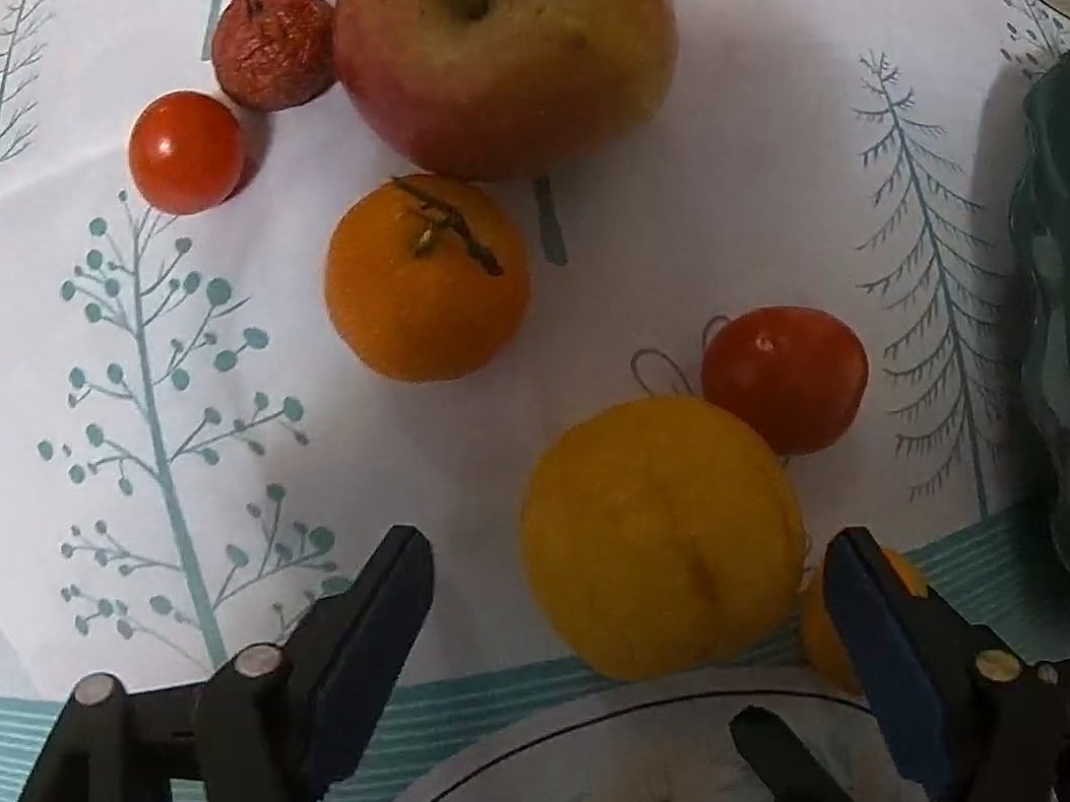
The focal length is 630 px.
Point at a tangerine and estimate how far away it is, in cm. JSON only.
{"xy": [424, 278], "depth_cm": 10.1}
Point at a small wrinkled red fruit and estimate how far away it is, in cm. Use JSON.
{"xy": [272, 45], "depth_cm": 10.6}
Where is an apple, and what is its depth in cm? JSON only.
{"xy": [506, 25], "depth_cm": 8.7}
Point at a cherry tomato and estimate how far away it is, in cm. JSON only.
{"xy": [184, 152], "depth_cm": 10.0}
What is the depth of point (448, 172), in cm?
10.8
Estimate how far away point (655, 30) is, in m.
0.098
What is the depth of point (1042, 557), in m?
0.168
